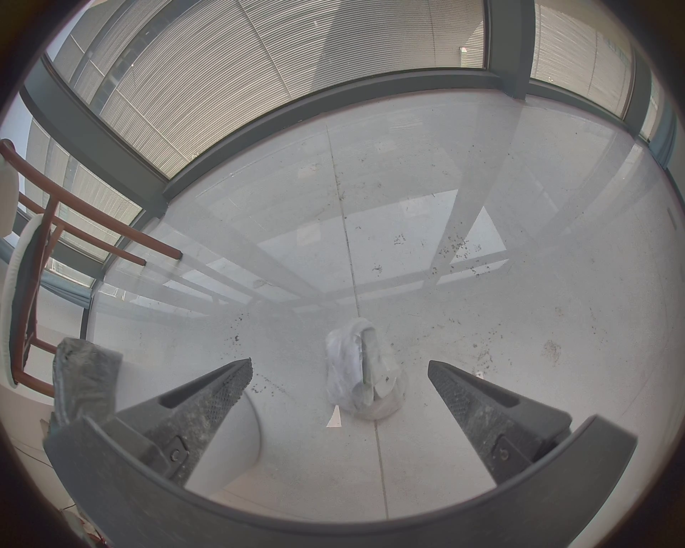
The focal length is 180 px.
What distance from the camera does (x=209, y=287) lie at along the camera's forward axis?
0.341 m

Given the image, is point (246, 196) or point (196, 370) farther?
point (246, 196)

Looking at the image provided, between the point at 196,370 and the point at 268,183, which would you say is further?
the point at 268,183

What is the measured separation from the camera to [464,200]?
25.0 centimetres

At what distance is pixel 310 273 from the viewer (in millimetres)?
282

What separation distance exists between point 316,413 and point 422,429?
0.439ft

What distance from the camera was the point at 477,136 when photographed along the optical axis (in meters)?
0.286

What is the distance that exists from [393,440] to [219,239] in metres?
0.498

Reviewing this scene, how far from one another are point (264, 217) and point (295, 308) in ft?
0.702

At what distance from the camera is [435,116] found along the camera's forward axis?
0.339 m

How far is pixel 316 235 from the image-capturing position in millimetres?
303

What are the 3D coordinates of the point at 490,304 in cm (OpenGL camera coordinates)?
(18.6, -3.6, -19.4)

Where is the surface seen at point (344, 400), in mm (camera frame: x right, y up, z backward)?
(2, -127, -166)

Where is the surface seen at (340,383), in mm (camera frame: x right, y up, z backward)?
(-2, -108, -170)

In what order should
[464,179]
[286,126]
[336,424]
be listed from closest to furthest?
[336,424] < [464,179] < [286,126]

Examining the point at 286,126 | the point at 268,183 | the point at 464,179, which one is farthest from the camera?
the point at 286,126

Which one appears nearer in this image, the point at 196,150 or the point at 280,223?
the point at 280,223

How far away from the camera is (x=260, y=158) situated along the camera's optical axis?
47.0cm

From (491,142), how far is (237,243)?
0.589 metres

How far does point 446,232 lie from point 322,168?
283mm

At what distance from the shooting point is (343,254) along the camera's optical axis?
277 millimetres

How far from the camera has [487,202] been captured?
23.6 cm

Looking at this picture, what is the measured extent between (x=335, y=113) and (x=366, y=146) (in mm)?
247
